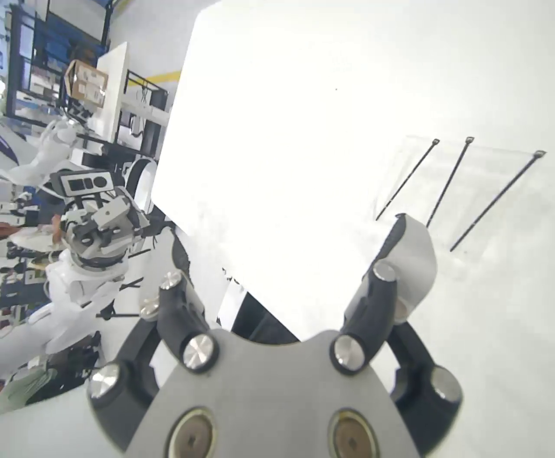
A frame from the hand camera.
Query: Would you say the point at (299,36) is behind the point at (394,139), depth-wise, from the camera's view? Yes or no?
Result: yes
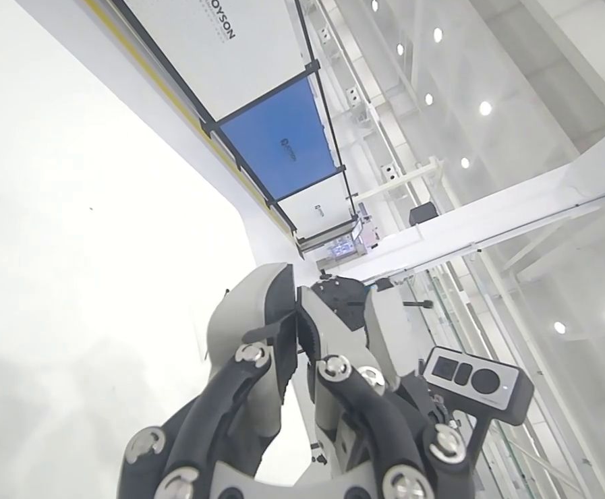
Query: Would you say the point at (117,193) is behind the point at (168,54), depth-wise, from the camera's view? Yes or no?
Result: no
